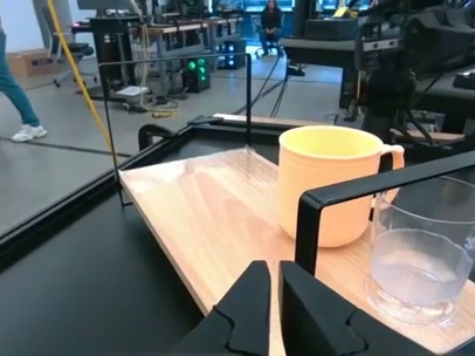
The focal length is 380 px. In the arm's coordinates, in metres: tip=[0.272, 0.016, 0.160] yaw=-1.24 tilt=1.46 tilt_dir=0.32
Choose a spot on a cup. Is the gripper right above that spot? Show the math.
Cup: pixel (349, 162)
Spot straight below the gripper: below the picture
Error right in the picture ≈ 0.074 m
Error up in the picture ≈ 0.189 m
Picture right, in the arm's axes = (cos(yaw), sin(yaw)) = (cos(-1.24), sin(-1.24)) = (0.325, -0.946)
Picture up, in the arm's axes = (-sin(yaw), cos(yaw)) = (0.946, 0.325)
Move = error right × picture right + error up × picture up = 0.074 × (0.325, -0.946) + 0.189 × (0.946, 0.325) = (0.203, -0.009) m
Goal = tip + move = (0.272, 0.016) + (0.203, -0.009) = (0.475, 0.007) m
Distance to move = √(0.203² + (-0.009)²) = 0.203 m
Lined up (within 0.02 m)? 0.203 ≥ 0.02, so no
